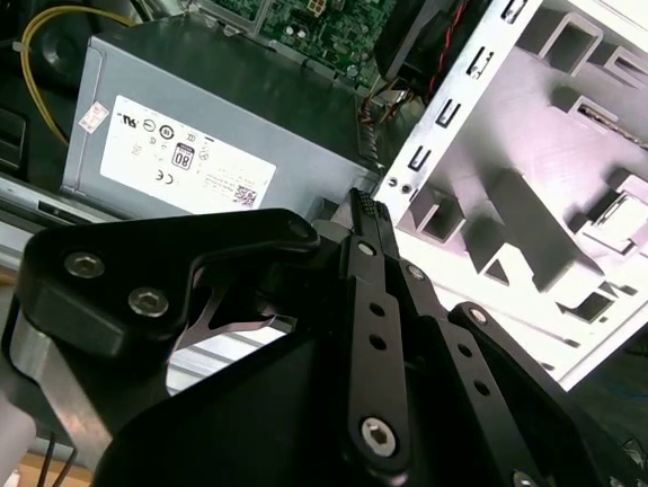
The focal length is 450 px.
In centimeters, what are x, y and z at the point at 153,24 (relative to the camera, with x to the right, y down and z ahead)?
(-9.2, -11.9, 24.1)

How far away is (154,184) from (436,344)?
17.3 centimetres

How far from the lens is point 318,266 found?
0.116 meters

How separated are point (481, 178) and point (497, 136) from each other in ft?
0.120

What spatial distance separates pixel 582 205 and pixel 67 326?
410 millimetres

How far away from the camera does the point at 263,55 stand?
299 millimetres

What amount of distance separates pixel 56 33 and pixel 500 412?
38.4 centimetres

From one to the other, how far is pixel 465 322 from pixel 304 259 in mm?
45

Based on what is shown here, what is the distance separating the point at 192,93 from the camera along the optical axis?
0.648 ft

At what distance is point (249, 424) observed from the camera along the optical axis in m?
0.065

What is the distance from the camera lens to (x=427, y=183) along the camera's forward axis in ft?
1.244

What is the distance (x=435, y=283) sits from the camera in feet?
1.450

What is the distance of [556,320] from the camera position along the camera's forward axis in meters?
0.459

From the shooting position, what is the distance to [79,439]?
7.0 cm

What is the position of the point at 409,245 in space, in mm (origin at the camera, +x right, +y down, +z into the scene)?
(81, 2, 420)

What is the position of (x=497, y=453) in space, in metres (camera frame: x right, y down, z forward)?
(0.027, 0.032, 0.067)

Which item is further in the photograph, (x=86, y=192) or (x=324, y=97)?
(x=324, y=97)

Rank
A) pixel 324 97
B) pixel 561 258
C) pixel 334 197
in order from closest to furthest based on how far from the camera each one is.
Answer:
pixel 334 197 → pixel 561 258 → pixel 324 97

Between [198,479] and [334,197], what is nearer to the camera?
[198,479]

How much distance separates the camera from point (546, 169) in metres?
0.366

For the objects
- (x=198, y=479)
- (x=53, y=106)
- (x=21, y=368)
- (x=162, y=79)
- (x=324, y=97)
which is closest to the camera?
(x=198, y=479)

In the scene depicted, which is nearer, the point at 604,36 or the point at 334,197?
the point at 334,197

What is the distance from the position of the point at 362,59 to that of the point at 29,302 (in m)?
0.285
